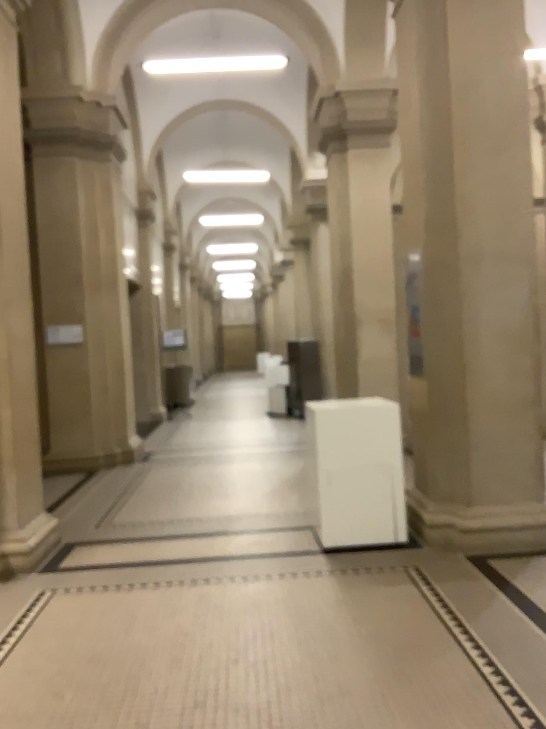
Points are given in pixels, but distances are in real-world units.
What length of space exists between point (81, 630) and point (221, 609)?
0.75m

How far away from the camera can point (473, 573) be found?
3940 millimetres

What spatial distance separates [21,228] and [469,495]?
12.0ft

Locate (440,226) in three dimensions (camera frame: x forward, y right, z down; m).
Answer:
(4.48, 1.16, -0.96)

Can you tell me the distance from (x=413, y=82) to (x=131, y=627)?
13.2 feet

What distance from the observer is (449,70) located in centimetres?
447

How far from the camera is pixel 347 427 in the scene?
4500 millimetres

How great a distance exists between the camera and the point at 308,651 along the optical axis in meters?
3.07

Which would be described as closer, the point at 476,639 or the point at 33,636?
the point at 476,639

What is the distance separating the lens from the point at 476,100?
4403 mm

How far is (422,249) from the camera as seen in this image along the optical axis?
4.55 metres

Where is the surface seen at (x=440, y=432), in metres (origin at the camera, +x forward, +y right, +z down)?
(4.59, 1.19, 0.48)

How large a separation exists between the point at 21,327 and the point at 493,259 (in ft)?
10.9

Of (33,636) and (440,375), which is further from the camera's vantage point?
(440,375)

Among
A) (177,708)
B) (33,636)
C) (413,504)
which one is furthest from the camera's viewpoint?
(413,504)

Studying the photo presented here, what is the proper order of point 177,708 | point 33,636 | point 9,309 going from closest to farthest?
point 177,708 < point 33,636 < point 9,309

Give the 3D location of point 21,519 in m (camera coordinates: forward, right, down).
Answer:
(4.65, -1.81, 1.12)

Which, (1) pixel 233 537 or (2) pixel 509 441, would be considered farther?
(1) pixel 233 537

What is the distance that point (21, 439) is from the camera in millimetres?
4587

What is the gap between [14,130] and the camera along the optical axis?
453cm

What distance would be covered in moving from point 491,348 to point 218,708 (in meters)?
2.92

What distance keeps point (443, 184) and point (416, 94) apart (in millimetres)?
697

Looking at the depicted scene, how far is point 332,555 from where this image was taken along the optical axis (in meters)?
4.39
